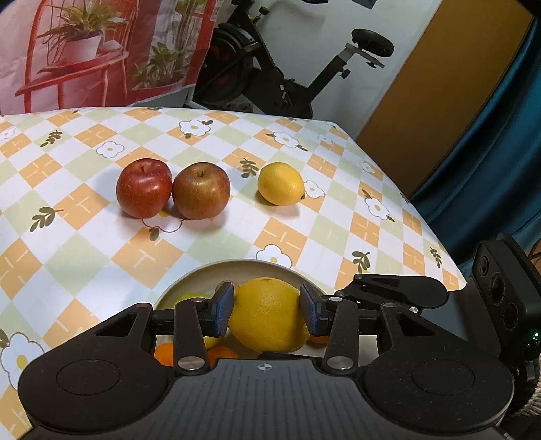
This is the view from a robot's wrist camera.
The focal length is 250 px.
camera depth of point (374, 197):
0.47 meters
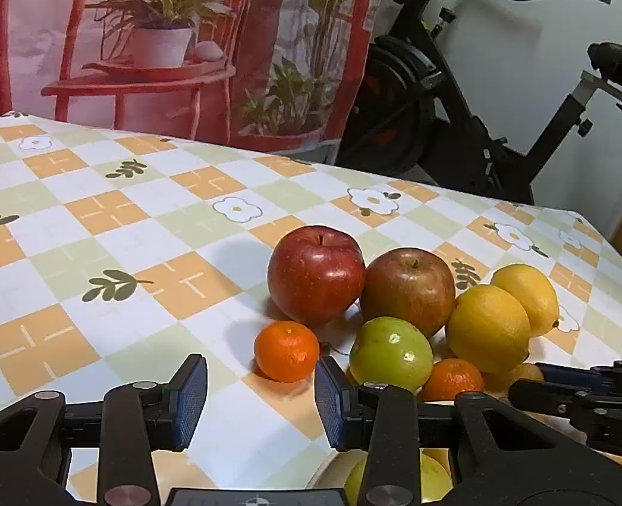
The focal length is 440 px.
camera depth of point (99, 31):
0.67 meters
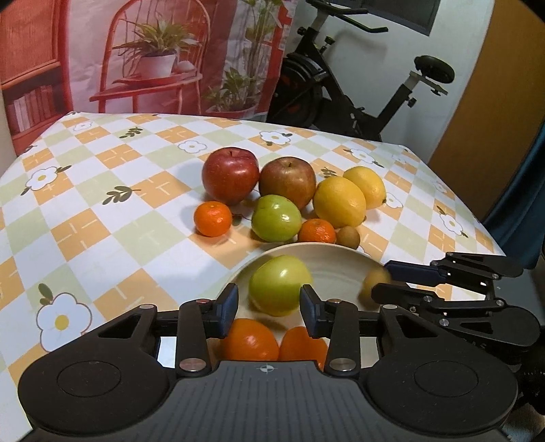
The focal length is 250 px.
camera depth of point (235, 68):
0.96 meters
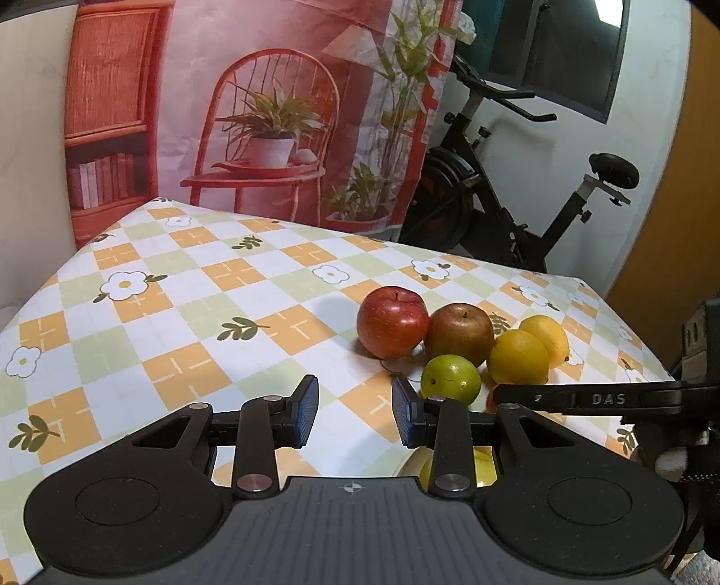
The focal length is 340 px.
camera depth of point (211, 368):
0.25 meters
